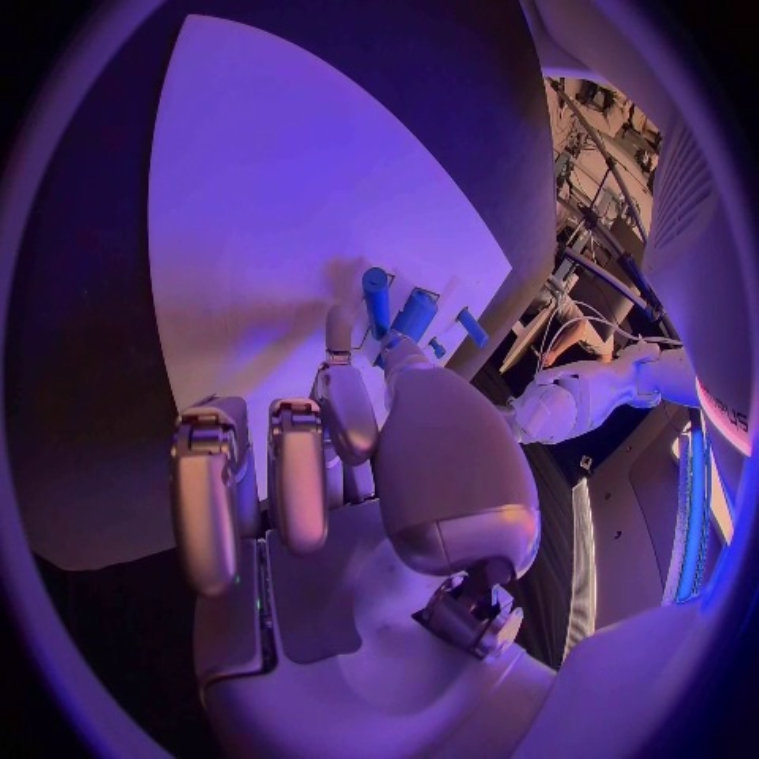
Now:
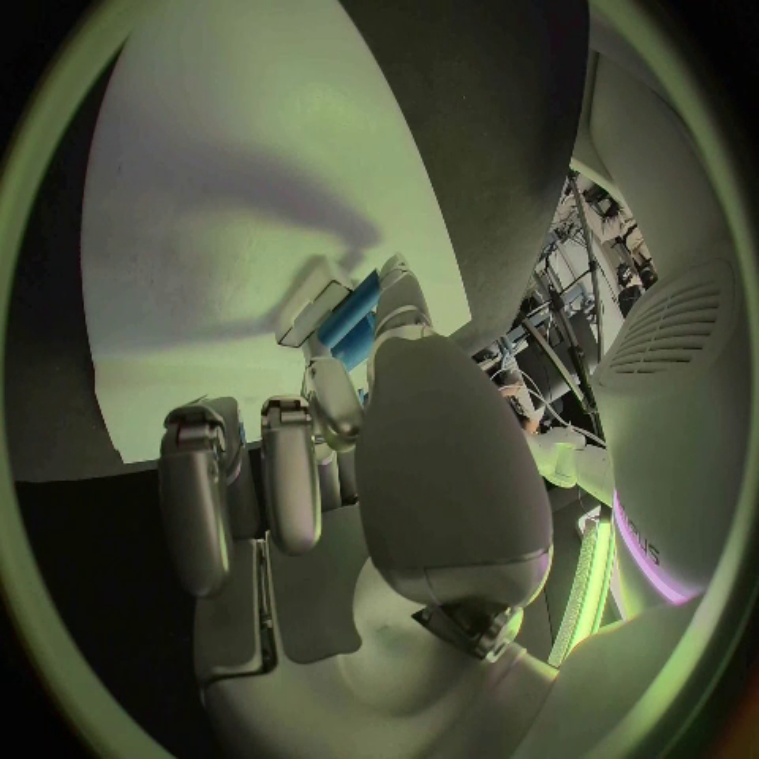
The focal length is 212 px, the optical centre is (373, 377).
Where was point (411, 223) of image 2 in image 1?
[428, 197]
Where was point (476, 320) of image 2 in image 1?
[517, 268]
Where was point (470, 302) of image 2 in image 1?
[505, 252]
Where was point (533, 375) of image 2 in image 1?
[592, 306]
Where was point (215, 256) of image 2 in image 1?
[276, 288]
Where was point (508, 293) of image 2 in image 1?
[539, 228]
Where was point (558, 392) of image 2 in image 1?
[622, 312]
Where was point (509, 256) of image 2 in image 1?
[526, 189]
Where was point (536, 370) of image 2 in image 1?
[594, 297]
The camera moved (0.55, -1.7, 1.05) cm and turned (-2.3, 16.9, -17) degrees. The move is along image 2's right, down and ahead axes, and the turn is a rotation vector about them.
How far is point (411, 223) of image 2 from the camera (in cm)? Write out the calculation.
In image 1: (428, 197)
Lens distortion: too large to triangulate
Depth ≈ 11.7 cm
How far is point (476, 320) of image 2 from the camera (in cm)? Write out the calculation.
In image 1: (517, 268)
Lens distortion: too large to triangulate
Depth ≈ 35.4 cm
